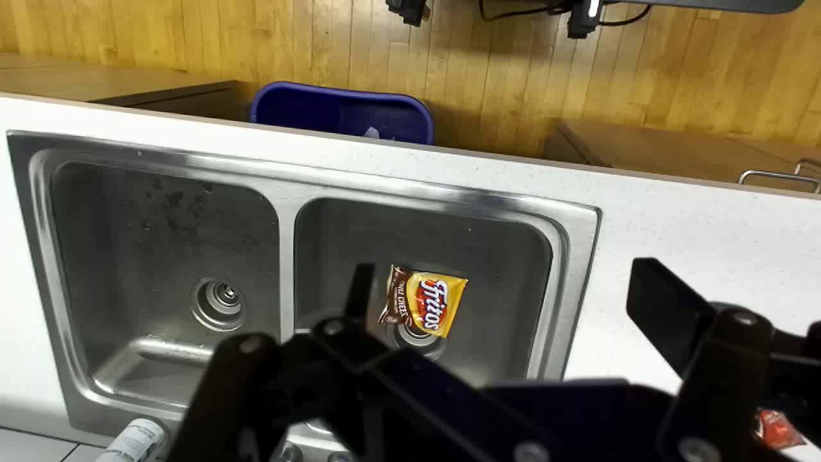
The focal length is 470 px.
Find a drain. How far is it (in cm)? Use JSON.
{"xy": [218, 299], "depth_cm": 90.5}
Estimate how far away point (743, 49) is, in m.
1.26
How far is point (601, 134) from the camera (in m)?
1.19
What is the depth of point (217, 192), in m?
0.80
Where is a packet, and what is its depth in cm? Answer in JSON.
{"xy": [423, 292], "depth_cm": 80.8}
